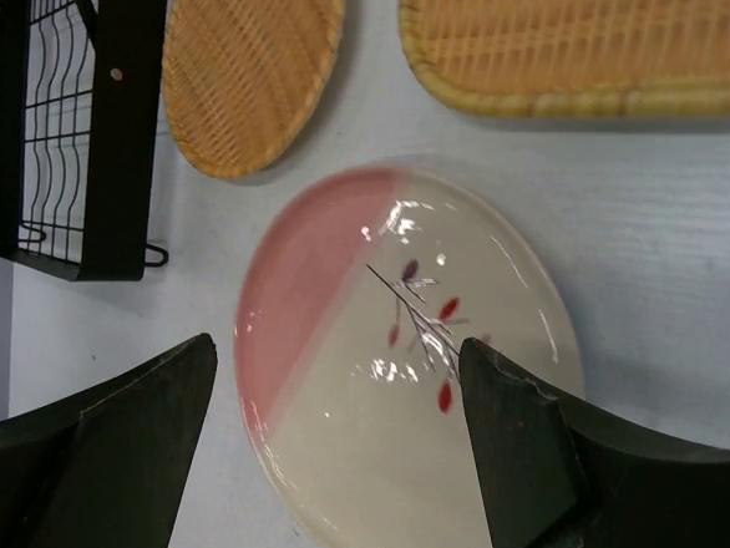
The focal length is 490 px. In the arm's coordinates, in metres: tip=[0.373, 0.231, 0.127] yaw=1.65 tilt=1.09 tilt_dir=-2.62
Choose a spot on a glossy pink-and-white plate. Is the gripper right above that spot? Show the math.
Glossy pink-and-white plate: pixel (400, 364)
Going straight down, the gripper lands at: (488, 337)
Offset right in the image ≈ -0.037 m
Offset up in the image ≈ -0.013 m
Image right, in the arm's axes = (cos(yaw), sin(yaw)) = (cos(1.65), sin(1.65)) = (-0.079, 0.997)
Image up, in the arm's axes = (-sin(yaw), cos(yaw)) = (-0.997, -0.079)
Move = offset right * image right + offset up * image up = -0.037 * (-0.079, 0.997) + (-0.013) * (-0.997, -0.079) = (0.016, -0.036) m
Target = tip + move = (0.373, 0.231) + (0.016, -0.036) = (0.389, 0.195) m
Distance to move = sqrt(0.016^2 + (-0.036)^2) = 0.039 m
Lined up (within 0.02 m)? 0.039 >= 0.02, so no
